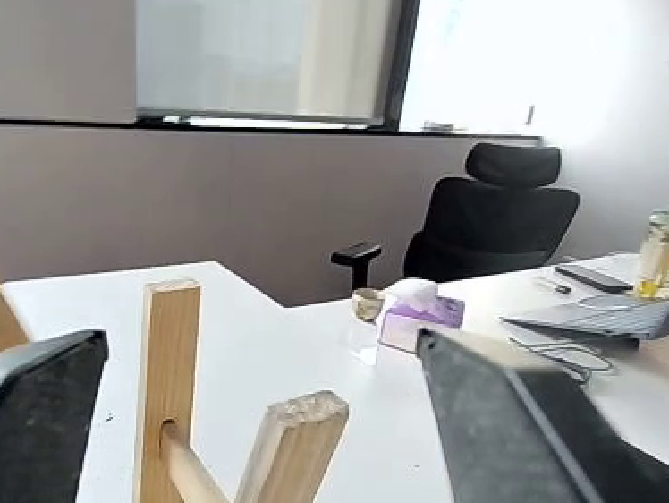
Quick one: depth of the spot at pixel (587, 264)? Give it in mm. 1345 mm.
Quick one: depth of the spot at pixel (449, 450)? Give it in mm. 90 mm.
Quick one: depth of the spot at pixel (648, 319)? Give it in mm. 871 mm.
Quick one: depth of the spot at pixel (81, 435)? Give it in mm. 86 mm.
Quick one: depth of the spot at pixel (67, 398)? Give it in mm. 82 mm.
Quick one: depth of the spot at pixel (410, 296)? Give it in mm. 830 mm.
